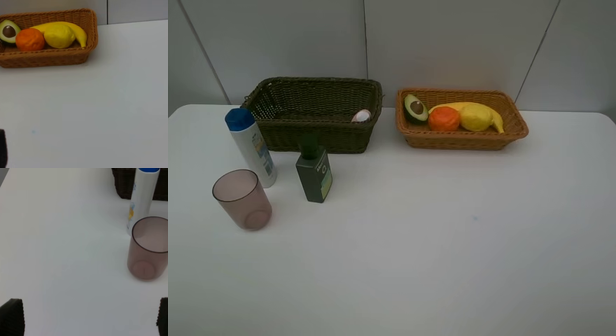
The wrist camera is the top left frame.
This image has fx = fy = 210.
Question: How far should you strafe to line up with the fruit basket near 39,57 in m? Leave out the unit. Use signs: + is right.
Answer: -0.109

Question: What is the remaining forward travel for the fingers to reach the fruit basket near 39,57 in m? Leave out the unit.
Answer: 0.395

